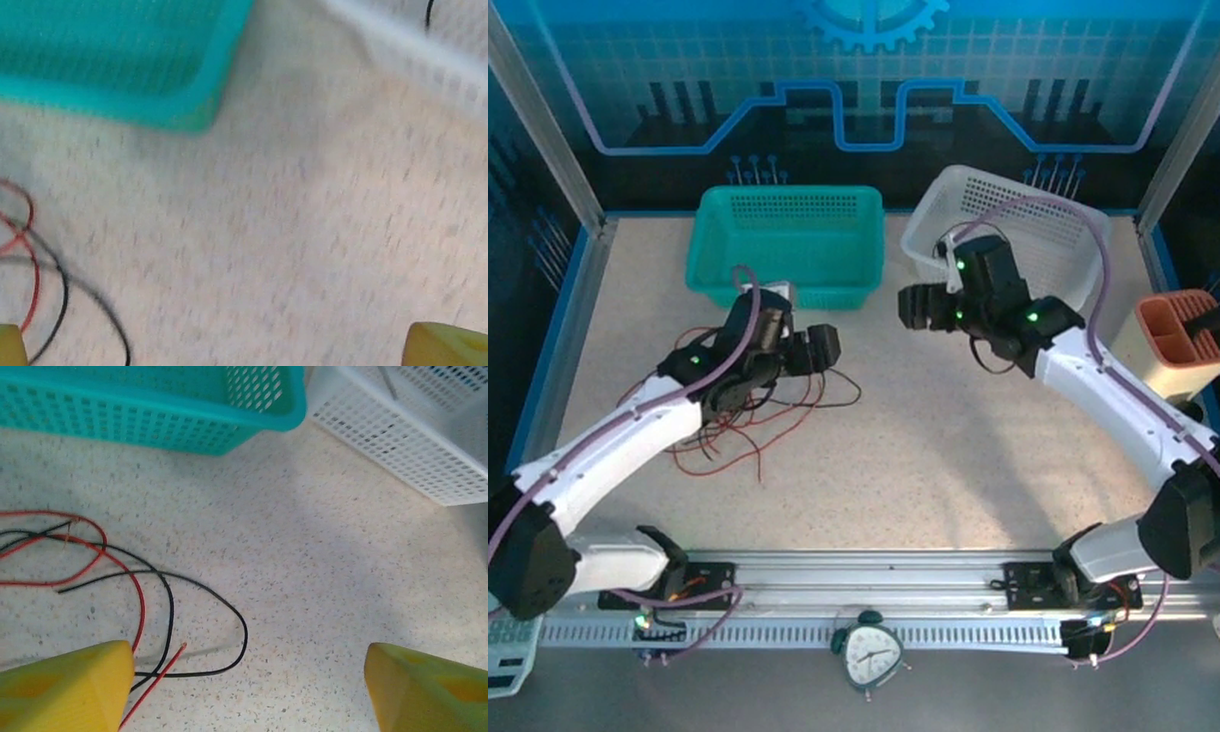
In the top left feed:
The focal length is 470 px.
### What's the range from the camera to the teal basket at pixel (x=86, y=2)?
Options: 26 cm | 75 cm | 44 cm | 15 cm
44 cm

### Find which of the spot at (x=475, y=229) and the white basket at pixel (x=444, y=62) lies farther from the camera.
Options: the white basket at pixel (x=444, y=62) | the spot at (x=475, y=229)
the spot at (x=475, y=229)

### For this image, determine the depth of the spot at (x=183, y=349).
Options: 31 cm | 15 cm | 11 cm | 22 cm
31 cm

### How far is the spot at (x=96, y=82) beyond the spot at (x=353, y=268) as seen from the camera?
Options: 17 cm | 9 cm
9 cm

